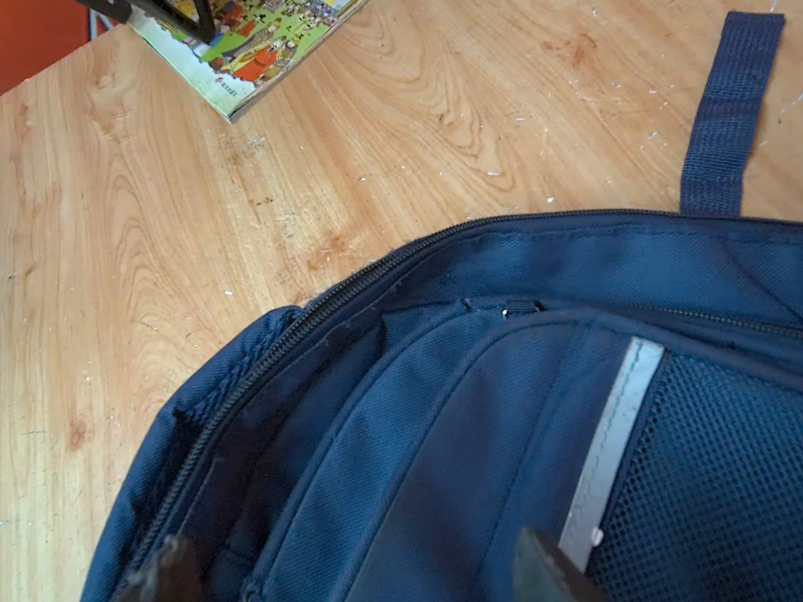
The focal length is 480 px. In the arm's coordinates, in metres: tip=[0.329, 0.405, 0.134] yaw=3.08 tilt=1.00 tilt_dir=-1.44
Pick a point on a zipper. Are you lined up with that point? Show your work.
Zipper: pixel (210, 434)
Going straight down, the gripper lands at: (406, 559)
Offset right in the image ~ -0.055 m
Offset up in the image ~ 0.034 m
Image right, in the arm's axes = (cos(yaw), sin(yaw)) = (cos(3.08), sin(3.08)) = (-0.998, 0.062)
Image up, in the arm's axes = (-sin(yaw), cos(yaw)) = (-0.062, -0.998)
Move = offset right * image right + offset up * image up = -0.055 * (-0.998, 0.062) + 0.034 * (-0.062, -0.998) = (0.053, -0.037) m
Goal = tip + move = (0.329, 0.405) + (0.053, -0.037) = (0.382, 0.368) m
Distance to move = sqrt(0.053**2 + (-0.037)**2) = 0.065 m
Lined up (within 0.02 m)? 0.065 >= 0.02, so no
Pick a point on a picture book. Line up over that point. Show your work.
Picture book: pixel (283, 0)
Going straight down, the gripper lands at: (406, 559)
Offset right in the image ~ -0.086 m
Offset up in the image ~ 0.366 m
Image right, in the arm's axes = (cos(yaw), sin(yaw)) = (cos(3.08), sin(3.08)) = (-0.998, 0.062)
Image up, in the arm's axes = (-sin(yaw), cos(yaw)) = (-0.062, -0.998)
Move = offset right * image right + offset up * image up = -0.086 * (-0.998, 0.062) + 0.366 * (-0.062, -0.998) = (0.063, -0.371) m
Goal = tip + move = (0.329, 0.405) + (0.063, -0.371) = (0.392, 0.034) m
Distance to move = sqrt(0.063**2 + (-0.371)**2) = 0.376 m
Already lined up (within 0.02 m)? 0.376 >= 0.02, so no
